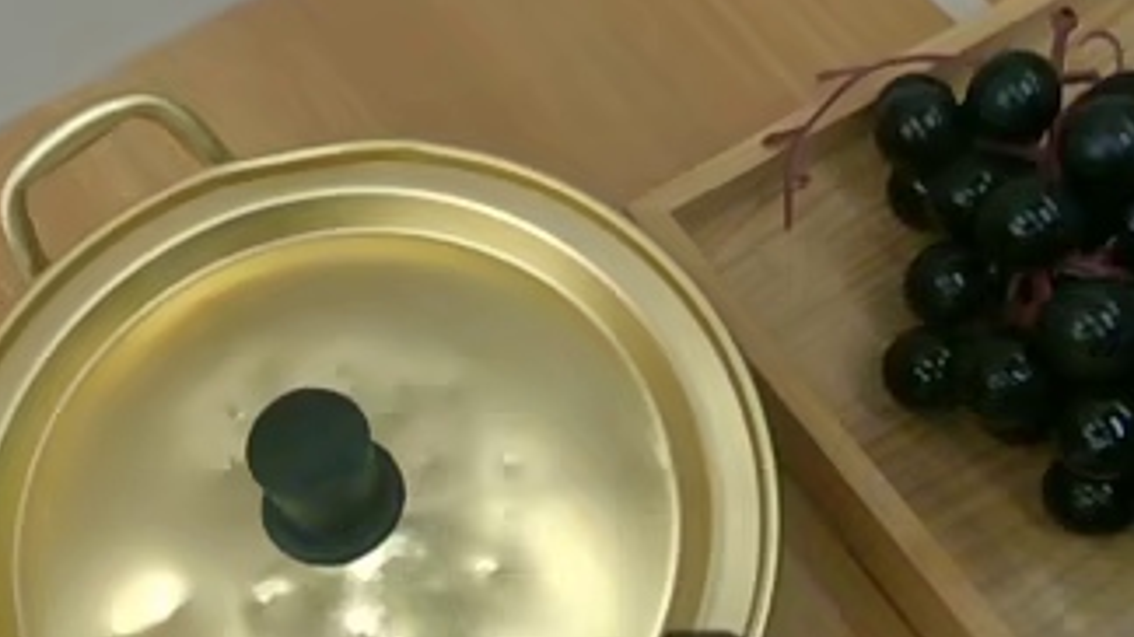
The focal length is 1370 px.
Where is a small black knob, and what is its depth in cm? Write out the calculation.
Position in the image: (327, 474)
Edge pixels: (270, 402), (366, 552)
Size in the image = √((366 - 270)² + (552 - 402)²) = 178 px
True size ≈ 3.4 cm
Distance = focal length · true size / size in the image = 1370 · 3.4 / 178 = 26.2 cm
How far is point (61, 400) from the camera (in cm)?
28.8
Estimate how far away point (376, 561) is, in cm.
25.3
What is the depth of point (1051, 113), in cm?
31.5
